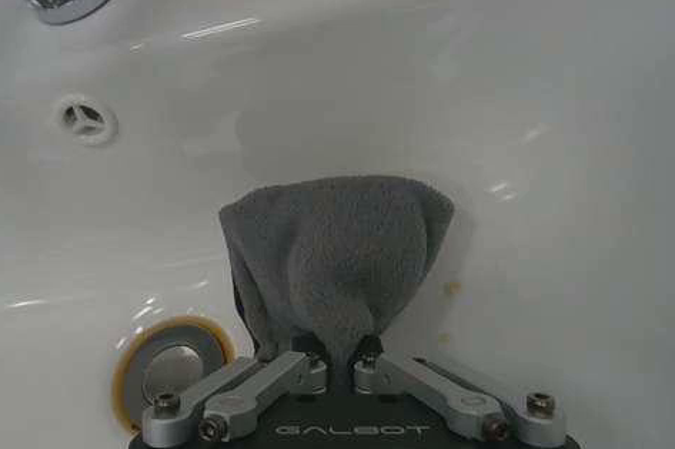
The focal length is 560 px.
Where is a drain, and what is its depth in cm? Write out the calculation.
Location: (82, 117)
Opposite edges: (58, 101), (111, 137)
Size in pixels = √((111 − 58)² + (137 − 101)²) = 64 px
Actual size ≈ 2.8 cm
Depth = focal length × actual size / size in pixels = 560 × 2.8 / 64 = 24.5 cm
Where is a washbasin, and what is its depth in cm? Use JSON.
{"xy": [530, 43], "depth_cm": 20.7}
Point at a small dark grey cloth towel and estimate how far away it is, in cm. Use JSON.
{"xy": [333, 255], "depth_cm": 17.8}
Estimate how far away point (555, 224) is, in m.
0.222
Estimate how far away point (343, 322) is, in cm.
16.9
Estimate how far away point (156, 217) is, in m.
0.298
